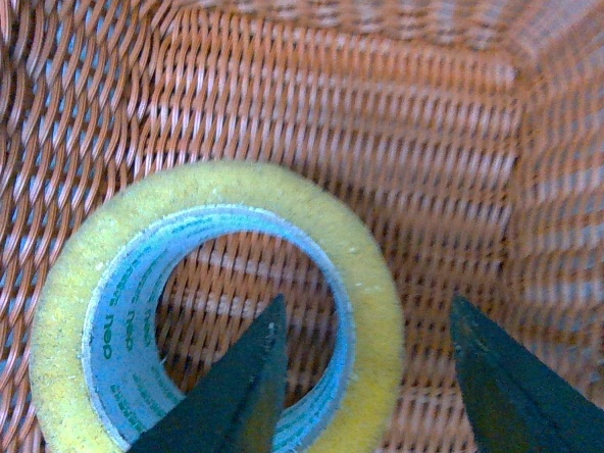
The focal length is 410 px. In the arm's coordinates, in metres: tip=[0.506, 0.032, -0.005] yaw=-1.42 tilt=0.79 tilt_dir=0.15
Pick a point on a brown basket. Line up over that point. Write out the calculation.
Brown basket: pixel (467, 101)
Spot straight below the gripper: (353, 306)
Error right in the picture ≈ 0.054 m
Error up in the picture ≈ 0.092 m
Picture right, in the arm's axes = (cos(yaw), sin(yaw)) = (cos(-1.42), sin(-1.42)) = (0.150, -0.989)
Picture up, in the arm's axes = (-sin(yaw), cos(yaw)) = (0.989, 0.150)
Move = error right × picture right + error up × picture up = 0.054 × (0.150, -0.989) + 0.092 × (0.989, 0.150) = (0.099, -0.040) m
New position = tip + move = (0.506, 0.032) + (0.099, -0.040) = (0.605, -0.008) m
Distance to move = √(0.099² + (-0.040)²) = 0.107 m
Lined up to begin with (within 0.02 m)? 0.107 ≥ 0.02, so no
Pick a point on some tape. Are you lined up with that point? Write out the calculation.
Tape: pixel (103, 389)
Spot straight below the gripper: (353, 306)
Error right in the picture ≈ -0.071 m
Error up in the picture ≈ -0.025 m
Picture right, in the arm's axes = (cos(yaw), sin(yaw)) = (cos(-1.42), sin(-1.42)) = (0.150, -0.989)
Picture up, in the arm's axes = (-sin(yaw), cos(yaw)) = (0.989, 0.150)
Move = error right × picture right + error up × picture up = -0.071 × (0.150, -0.989) + (-0.025) × (0.989, 0.150) = (-0.035, 0.066) m
New position = tip + move = (0.506, 0.032) + (-0.035, 0.066) = (0.471, 0.098) m
Distance to move = √((-0.035)² + 0.066²) = 0.075 m
Lined up (within 0.02 m)? 0.075 ≥ 0.02, so no
